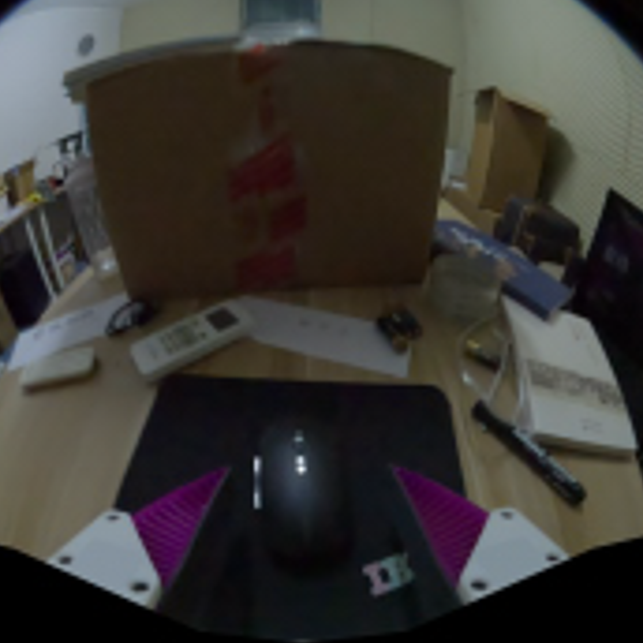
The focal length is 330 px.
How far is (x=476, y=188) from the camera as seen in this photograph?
5.919ft

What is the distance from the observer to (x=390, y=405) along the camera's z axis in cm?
27.0

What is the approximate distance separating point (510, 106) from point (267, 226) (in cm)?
191.5

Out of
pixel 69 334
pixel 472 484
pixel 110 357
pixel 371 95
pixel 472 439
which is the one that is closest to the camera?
pixel 472 484

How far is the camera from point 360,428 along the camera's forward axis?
0.252 m

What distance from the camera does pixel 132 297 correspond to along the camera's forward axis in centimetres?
39.1

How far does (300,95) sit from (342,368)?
0.284 meters

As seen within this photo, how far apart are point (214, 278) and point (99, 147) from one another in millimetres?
228

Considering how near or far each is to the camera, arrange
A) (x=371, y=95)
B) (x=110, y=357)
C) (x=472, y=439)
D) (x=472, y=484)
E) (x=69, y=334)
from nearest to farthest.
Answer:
1. (x=472, y=484)
2. (x=472, y=439)
3. (x=371, y=95)
4. (x=110, y=357)
5. (x=69, y=334)

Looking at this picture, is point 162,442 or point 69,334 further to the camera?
point 69,334

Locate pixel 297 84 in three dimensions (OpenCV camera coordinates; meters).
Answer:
(-0.020, -0.244, 0.267)

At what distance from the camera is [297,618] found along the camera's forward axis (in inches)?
5.23

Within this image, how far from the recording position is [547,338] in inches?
13.39

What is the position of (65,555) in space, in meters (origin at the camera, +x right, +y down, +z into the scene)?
(-0.077, 0.069, 0.053)

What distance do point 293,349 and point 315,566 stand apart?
8.46 inches

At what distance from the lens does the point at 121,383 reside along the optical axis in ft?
0.934

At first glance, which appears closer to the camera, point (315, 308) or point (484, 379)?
point (484, 379)

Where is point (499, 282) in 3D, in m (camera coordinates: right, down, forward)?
(0.232, -0.055, 0.381)

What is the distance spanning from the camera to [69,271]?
1.952 m

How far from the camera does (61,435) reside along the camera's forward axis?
22.3 centimetres

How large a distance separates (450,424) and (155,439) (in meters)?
0.249

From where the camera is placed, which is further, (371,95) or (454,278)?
(454,278)

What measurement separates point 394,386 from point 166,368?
21.6 centimetres
